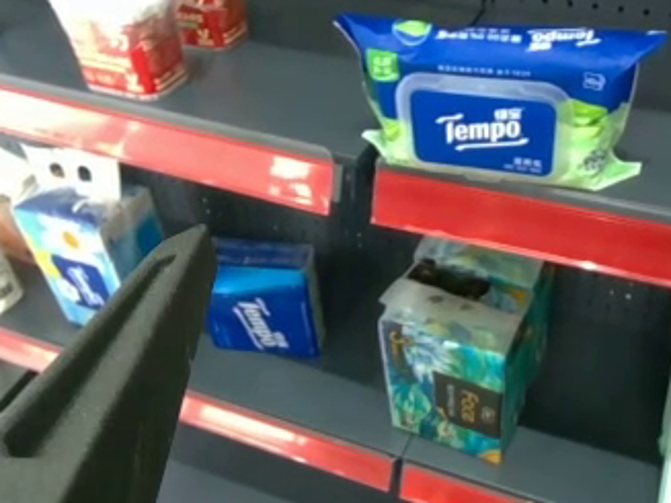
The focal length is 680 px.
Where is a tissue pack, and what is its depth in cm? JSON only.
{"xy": [265, 311], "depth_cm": 78.3}
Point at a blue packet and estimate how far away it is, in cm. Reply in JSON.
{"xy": [501, 99], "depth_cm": 41.9}
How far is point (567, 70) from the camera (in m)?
0.402
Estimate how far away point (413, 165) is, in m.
0.473
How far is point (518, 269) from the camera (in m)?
0.690
